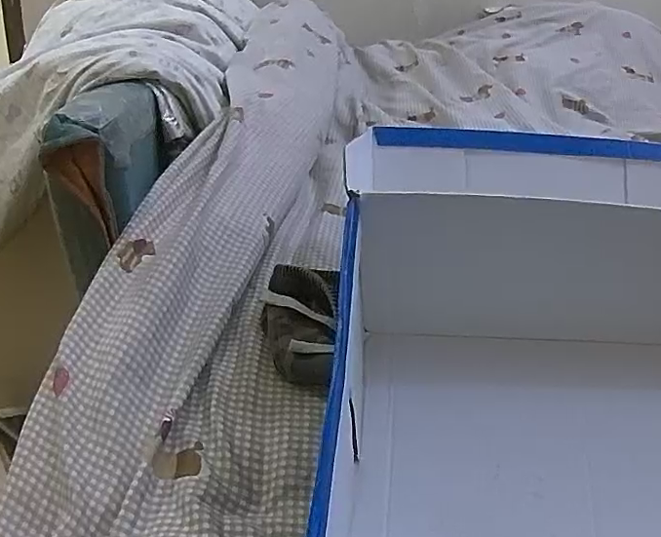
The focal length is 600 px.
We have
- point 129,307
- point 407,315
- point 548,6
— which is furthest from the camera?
point 548,6

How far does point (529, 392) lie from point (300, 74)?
769 mm

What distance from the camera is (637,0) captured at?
164.5 centimetres

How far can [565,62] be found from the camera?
49.58 inches

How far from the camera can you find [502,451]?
1.182 feet

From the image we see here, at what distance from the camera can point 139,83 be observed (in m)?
0.689

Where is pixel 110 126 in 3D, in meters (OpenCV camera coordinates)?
(-0.217, -0.145, 0.556)

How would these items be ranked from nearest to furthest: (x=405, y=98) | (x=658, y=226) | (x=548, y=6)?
(x=658, y=226), (x=405, y=98), (x=548, y=6)

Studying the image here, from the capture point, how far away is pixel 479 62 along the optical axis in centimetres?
129.1

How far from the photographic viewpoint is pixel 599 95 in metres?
1.196

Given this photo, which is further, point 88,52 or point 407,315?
point 88,52

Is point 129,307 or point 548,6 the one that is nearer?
point 129,307

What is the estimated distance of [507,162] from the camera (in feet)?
1.888

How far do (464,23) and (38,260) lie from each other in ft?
4.642

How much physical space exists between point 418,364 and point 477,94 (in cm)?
93.0

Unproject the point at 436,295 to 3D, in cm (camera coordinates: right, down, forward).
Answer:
(7.3, 1.8, 41.1)

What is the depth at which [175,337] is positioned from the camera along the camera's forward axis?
0.490 metres

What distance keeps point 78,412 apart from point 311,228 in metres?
0.377

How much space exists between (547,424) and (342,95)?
919mm

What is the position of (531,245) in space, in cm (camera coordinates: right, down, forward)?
(12.8, -1.7, 36.9)

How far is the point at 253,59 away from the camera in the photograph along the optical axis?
101.6cm

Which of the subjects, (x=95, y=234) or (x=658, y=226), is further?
(x=95, y=234)

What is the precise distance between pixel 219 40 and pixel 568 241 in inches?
35.54
